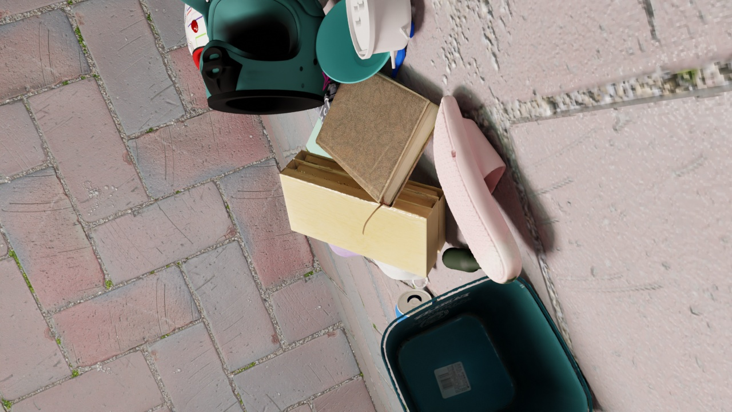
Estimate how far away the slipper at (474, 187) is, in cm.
58.5
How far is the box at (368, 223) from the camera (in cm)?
81.3
